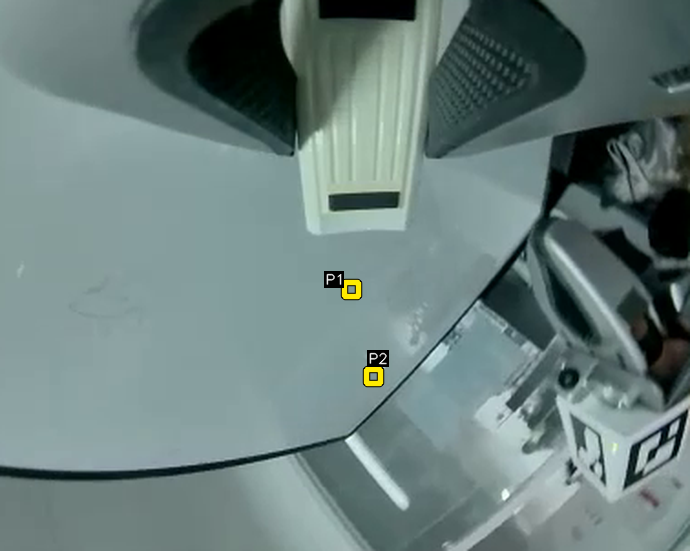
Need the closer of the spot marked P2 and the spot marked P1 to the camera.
the spot marked P1
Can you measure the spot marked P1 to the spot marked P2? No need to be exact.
321 millimeters
